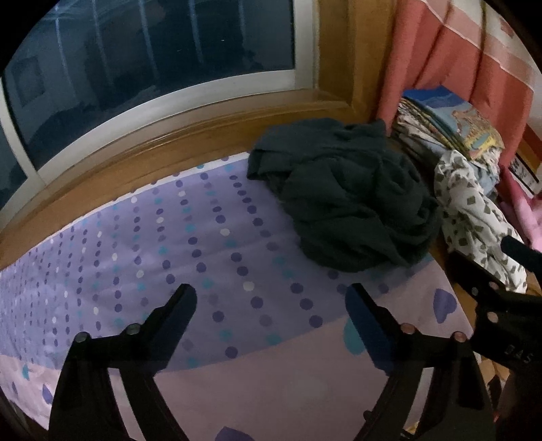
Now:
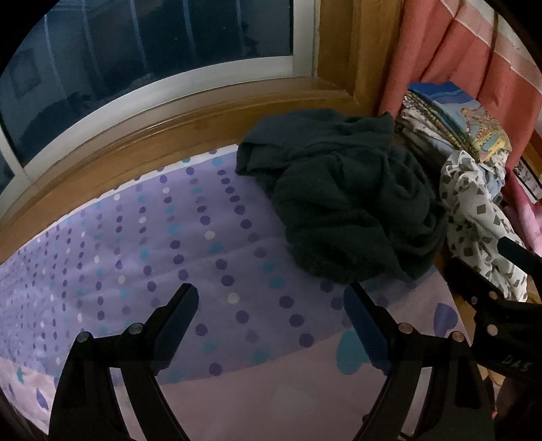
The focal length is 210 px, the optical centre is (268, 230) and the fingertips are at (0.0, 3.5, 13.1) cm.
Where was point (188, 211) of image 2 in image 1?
[204, 212]
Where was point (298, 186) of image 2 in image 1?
[303, 186]
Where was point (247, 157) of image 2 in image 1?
[258, 163]
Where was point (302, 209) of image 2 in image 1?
[308, 206]
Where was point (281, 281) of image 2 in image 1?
[292, 270]
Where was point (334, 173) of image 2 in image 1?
[335, 174]
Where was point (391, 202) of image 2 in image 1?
[387, 198]
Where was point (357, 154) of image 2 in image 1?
[355, 157]
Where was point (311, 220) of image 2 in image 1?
[316, 216]
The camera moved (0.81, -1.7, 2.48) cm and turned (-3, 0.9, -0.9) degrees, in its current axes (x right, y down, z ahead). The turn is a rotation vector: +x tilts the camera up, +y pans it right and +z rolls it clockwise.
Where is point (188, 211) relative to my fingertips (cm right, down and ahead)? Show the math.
Match in image 1: (204, 212)
Lens distortion: too large to triangulate
Estimated depth ≈ 24.1 cm
Right of the camera ≈ -9.8 cm
Down from the camera ≈ -2.2 cm
Offset = (right, down, depth) - fingertips = (-9.8, -2.2, 24.1) - (0.0, 3.5, 13.1) = (-9.8, -5.7, 11.0) cm
Between the fingers? no
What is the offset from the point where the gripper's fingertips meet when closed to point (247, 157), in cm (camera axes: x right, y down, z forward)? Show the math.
Match in image 1: (258, 163)
Lens distortion: small
With the camera's turn undone = (258, 163) rotated by (3, -0.9, 0.9) degrees = (256, 150)
Shift in x = 256 - 247 = 9 px, too small to triangulate
Estimated depth ≈ 23.6 cm
Right of the camera ≈ -2.5 cm
Down from the camera ≈ -8.5 cm
Offset = (right, down, depth) - fingertips = (-2.5, -8.5, 23.6) - (0.0, 3.5, 13.1) = (-2.5, -12.0, 10.5) cm
Between the fingers? no
